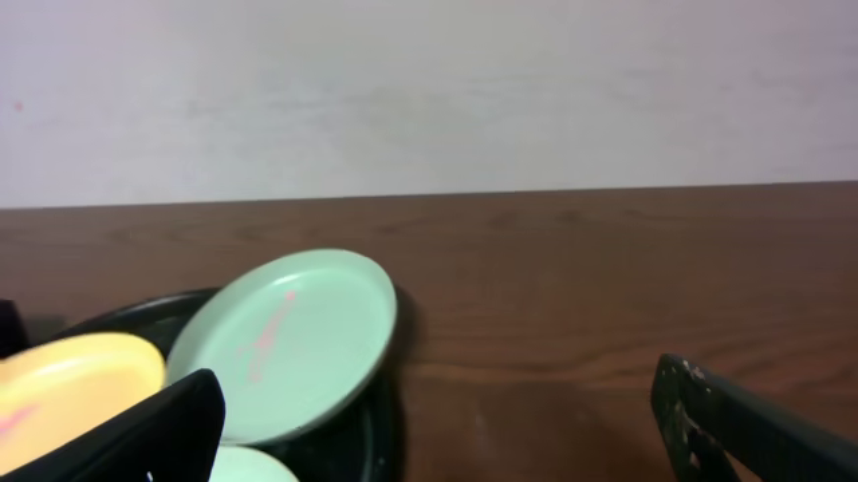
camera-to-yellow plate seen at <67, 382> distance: 35.2cm
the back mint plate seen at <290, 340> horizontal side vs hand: Left
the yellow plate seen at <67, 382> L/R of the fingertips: Left
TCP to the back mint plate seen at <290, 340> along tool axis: 21.7cm
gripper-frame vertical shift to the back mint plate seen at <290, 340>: Down 15.3cm
